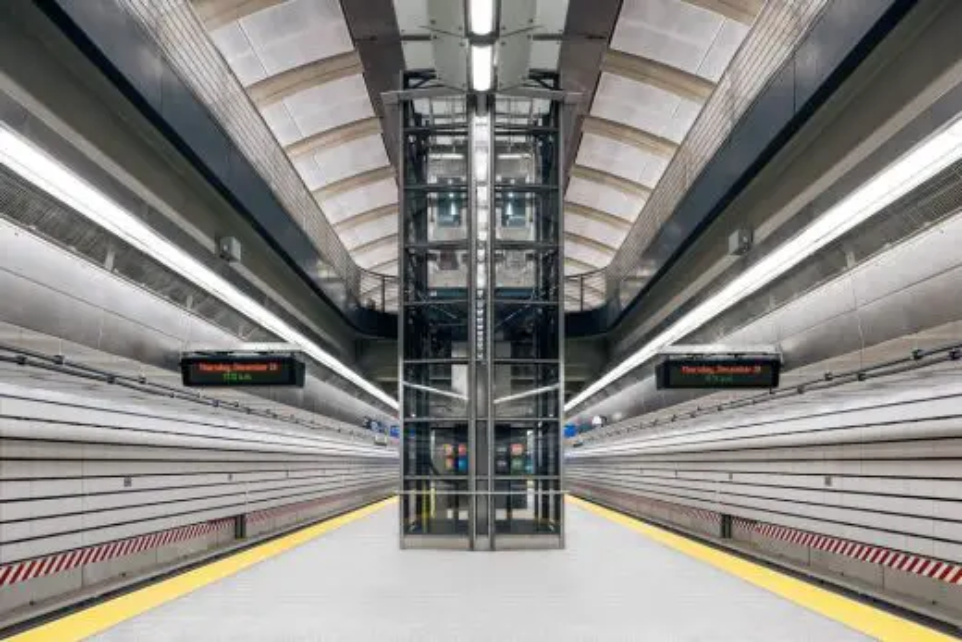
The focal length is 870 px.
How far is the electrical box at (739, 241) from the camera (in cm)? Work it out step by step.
Edges: (740, 228), (740, 256)
Physical size ≈ 32.5 cm
Size in the image = 256 - 228 = 28 px
Depth = focal length × physical size / size in the image = 870 × 32.5 / 28 = 1009.8 cm
